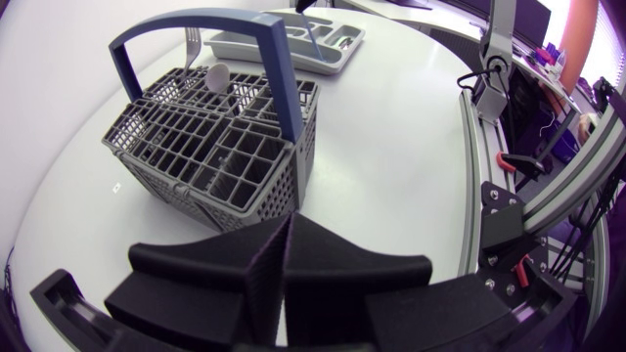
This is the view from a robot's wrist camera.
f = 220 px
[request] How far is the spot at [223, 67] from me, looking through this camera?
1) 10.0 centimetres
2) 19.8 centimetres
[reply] 2) 19.8 centimetres
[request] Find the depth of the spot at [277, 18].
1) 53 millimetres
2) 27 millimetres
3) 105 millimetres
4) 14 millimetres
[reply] 3) 105 millimetres
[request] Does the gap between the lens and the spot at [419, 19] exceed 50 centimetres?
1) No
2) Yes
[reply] 2) Yes
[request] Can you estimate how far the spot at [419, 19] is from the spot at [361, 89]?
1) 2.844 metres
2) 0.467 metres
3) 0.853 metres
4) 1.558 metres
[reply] 3) 0.853 metres
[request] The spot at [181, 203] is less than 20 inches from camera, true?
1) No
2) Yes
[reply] 2) Yes
